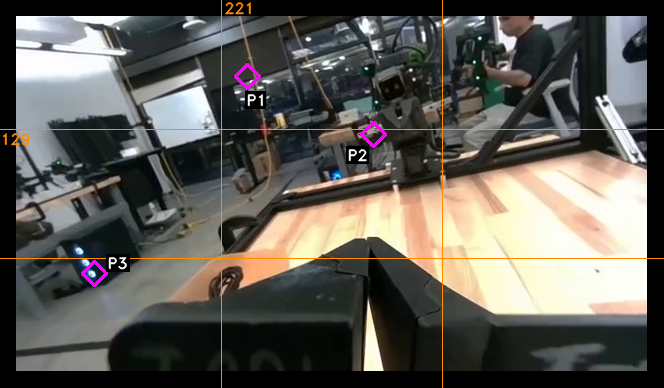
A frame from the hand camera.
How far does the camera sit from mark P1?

15.3 feet

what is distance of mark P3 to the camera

9.9 feet

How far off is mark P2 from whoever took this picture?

1.9 feet

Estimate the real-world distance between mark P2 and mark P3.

11.5 feet

